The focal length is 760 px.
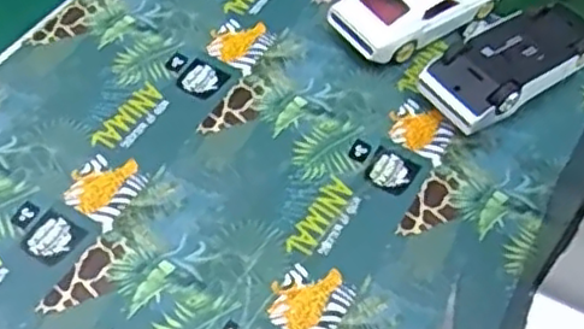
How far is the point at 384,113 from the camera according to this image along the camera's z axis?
49.6cm

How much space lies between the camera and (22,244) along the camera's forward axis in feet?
1.420

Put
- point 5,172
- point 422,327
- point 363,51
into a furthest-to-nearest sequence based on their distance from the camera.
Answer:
1. point 363,51
2. point 5,172
3. point 422,327

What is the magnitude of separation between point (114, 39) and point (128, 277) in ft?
0.613

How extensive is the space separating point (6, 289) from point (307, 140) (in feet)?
0.642

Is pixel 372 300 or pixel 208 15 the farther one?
pixel 208 15

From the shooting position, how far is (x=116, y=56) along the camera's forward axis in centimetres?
52.0

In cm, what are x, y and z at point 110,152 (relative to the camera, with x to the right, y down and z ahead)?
(-11.2, -0.7, 47.1)

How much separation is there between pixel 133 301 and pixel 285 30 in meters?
0.228

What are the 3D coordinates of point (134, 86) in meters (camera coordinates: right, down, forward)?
(-0.104, -0.052, 0.505)

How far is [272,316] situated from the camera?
0.410m

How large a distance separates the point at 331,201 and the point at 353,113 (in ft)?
0.237

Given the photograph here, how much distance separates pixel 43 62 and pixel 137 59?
0.063 m

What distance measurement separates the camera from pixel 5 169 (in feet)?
1.513

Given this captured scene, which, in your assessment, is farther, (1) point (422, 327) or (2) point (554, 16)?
(2) point (554, 16)

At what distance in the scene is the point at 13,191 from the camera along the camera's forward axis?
0.452 m

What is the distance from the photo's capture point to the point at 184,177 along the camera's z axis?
1.513 feet

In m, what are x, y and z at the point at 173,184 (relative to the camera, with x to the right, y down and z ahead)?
(-0.071, 0.012, 0.457)

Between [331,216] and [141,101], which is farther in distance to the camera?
[141,101]

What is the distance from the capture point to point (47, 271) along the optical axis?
1.381 ft

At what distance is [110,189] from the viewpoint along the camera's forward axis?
455 millimetres

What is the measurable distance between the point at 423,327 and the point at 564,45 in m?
0.216

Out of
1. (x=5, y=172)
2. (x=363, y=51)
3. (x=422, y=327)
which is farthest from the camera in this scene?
(x=363, y=51)
